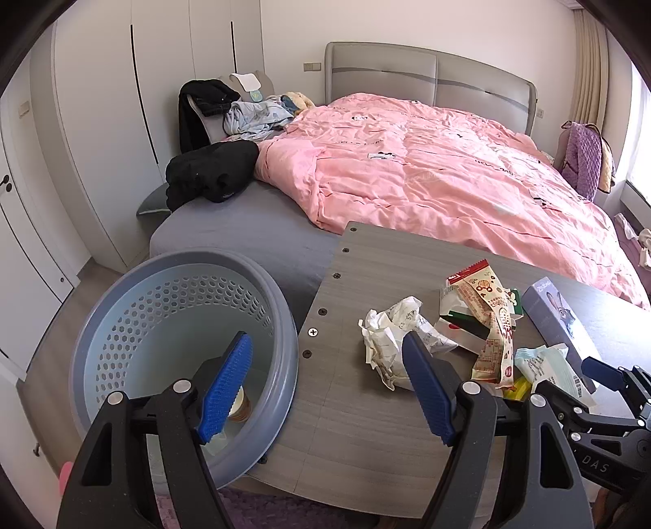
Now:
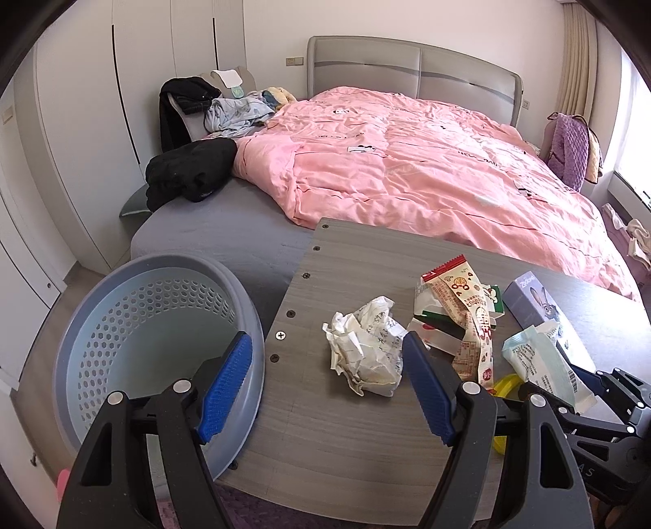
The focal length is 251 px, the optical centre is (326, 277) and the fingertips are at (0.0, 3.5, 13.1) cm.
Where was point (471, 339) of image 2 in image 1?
[495, 337]
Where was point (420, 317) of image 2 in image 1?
[447, 317]
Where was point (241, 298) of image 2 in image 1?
[275, 294]
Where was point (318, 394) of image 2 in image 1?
[350, 389]
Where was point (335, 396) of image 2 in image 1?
[366, 391]
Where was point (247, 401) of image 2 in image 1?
[281, 395]
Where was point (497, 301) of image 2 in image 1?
[517, 304]
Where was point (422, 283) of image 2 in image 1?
[448, 285]
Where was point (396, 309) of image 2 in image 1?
[424, 309]
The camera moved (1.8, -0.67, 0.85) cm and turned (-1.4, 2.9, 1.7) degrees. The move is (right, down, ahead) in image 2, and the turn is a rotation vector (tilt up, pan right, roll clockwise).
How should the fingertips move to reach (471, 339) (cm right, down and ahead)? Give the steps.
Same point in image 1: (495, 337)
Lens distortion: too large to triangulate
Depth ≈ 15.6 cm
Right of the camera ≈ 10.4 cm
Down from the camera ≈ 4.4 cm
From the fingertips = (right, down, depth) − fingertips = (10.4, 4.4, 15.6) − (0.0, 3.5, 13.1) = (10.4, 0.9, 2.5) cm
Would the fingertips close on that exact spot? no
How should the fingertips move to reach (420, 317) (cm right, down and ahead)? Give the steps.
Same point in image 1: (447, 317)
Lens distortion: too large to triangulate
Depth ≈ 21.5 cm
Right of the camera ≈ 8.5 cm
Down from the camera ≈ 3.6 cm
From the fingertips = (right, down, depth) − fingertips = (8.5, 3.6, 21.5) − (0.0, 3.5, 13.1) = (8.5, 0.1, 8.4) cm
Would the fingertips close on that exact spot? no
